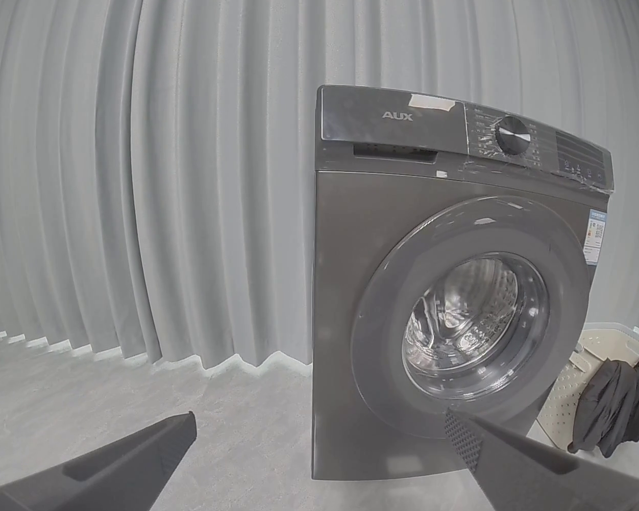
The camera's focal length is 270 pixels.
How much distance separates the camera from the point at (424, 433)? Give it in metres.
0.444 m or so.
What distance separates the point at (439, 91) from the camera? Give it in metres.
0.834 m from the camera.
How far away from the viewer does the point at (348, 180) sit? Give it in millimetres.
Depth: 368 mm.
